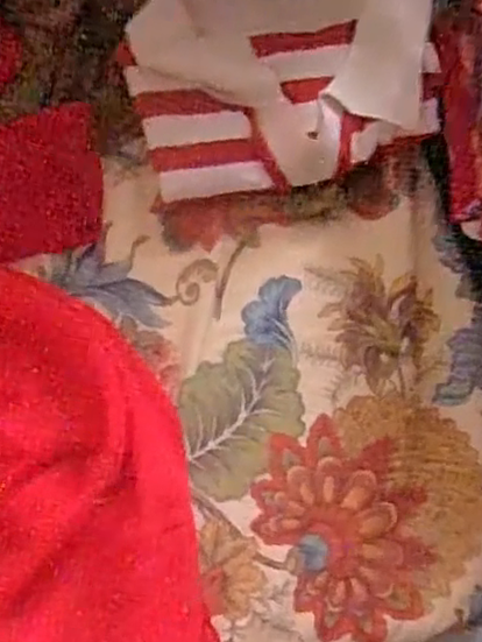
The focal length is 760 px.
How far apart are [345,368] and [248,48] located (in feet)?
0.843

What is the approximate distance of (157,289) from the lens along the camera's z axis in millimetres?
603

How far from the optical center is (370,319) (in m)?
0.624

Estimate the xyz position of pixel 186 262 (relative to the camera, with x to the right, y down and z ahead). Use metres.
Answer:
(-0.043, -0.045, 0.608)

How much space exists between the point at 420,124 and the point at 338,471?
270 millimetres

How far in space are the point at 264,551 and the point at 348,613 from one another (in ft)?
0.276

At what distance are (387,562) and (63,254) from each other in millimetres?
353

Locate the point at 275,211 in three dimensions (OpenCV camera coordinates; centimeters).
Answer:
(2.6, -8.5, 61.9)

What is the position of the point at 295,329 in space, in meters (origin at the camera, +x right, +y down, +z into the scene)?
(0.043, 0.008, 0.617)

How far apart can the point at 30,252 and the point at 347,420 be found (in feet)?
0.923

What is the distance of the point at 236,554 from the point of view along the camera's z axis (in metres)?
0.581

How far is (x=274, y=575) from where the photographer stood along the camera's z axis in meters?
0.578

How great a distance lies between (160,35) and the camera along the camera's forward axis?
0.600 m

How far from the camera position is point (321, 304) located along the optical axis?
62.4 centimetres

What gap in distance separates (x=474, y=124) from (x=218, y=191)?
0.189 metres

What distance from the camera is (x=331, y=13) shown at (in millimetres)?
611

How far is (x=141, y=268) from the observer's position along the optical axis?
60.4cm

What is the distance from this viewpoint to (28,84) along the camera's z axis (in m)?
0.581
